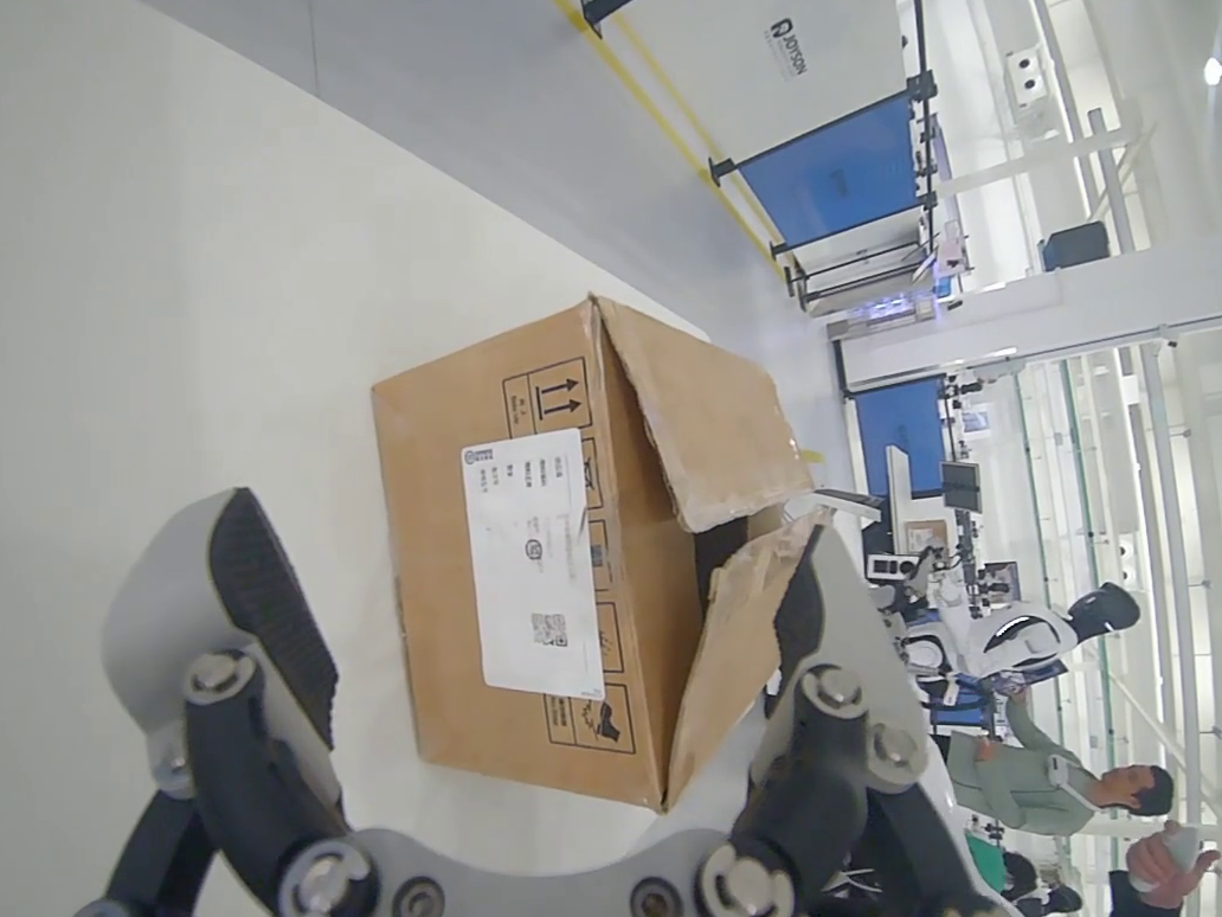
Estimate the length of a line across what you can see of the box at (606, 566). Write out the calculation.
Real size ≈ 23.6 cm
Edge pixels: (574, 307), (637, 802)
Size in pixels = √((637 - 574)² + (802 - 307)²) = 499 px
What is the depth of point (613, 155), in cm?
209.1
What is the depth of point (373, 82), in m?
1.173
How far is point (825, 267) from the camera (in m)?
4.636
